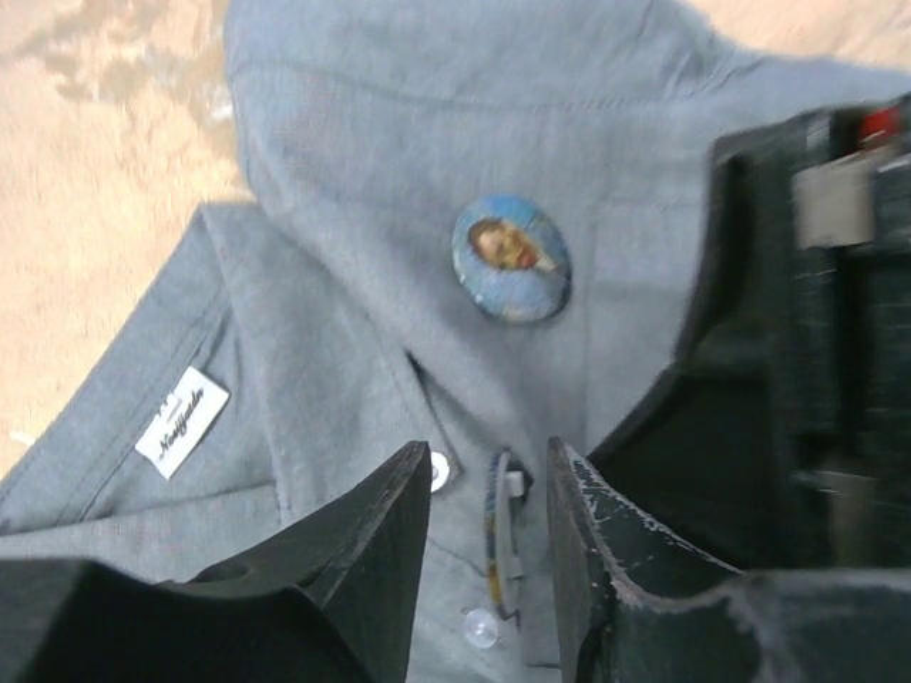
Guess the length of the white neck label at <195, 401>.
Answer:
Tip to tip, the white neck label at <195, 401> measures about 33 millimeters.
